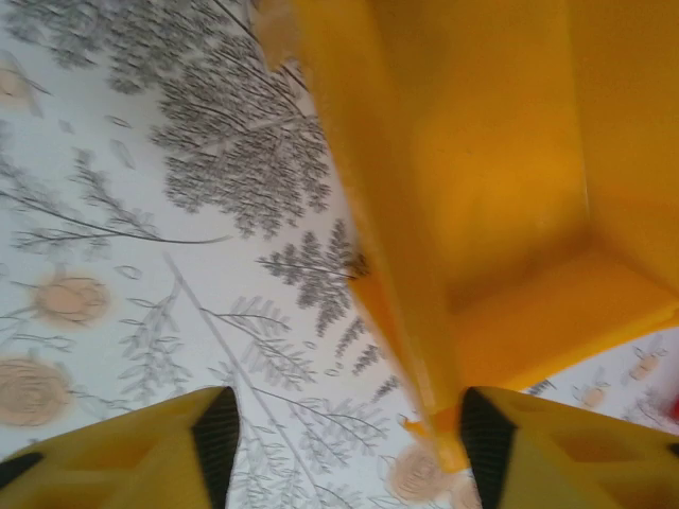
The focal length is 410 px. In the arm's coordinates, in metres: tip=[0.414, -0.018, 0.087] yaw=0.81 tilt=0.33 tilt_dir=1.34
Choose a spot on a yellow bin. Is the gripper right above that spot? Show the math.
Yellow bin: at (503, 138)
Where the gripper would land: (296, 296)
Error right in the image ~ 0.083 m
Error up in the image ~ 0.057 m
Image right, in the arm's axes = (cos(yaw), sin(yaw)) = (cos(0.81), sin(0.81)) = (0.689, 0.724)
Image up, in the arm's axes = (-sin(yaw), cos(yaw)) = (-0.724, 0.689)
Move = error right * image right + error up * image up = 0.083 * (0.689, 0.724) + 0.057 * (-0.724, 0.689) = (0.016, 0.099) m
Goal = tip + move = (0.414, -0.018) + (0.016, 0.099) = (0.430, 0.081) m
Distance to move = sqrt(0.016**2 + 0.099**2) = 0.100 m
Lined up (within 0.02 m)? 0.100 >= 0.02, so no
